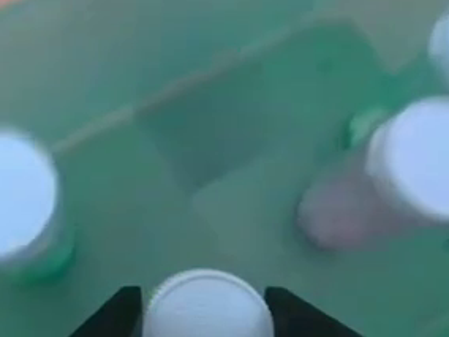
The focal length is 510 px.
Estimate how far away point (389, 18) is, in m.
0.190
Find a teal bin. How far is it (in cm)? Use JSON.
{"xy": [190, 67], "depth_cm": 18.1}
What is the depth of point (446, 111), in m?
0.110
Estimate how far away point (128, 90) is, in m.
0.178
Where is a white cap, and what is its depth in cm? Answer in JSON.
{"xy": [209, 323], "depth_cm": 9.0}
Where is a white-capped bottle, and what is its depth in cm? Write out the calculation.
Location: (422, 179)
Endpoints: (386, 123), (412, 229)
Size in the image = √((412 − 386)² + (229 − 123)²) = 109 px
Real size ≈ 2.4 cm
Distance from the camera = focal length × real size / size in the image = 510 × 2.4 / 109 = 11.2 cm
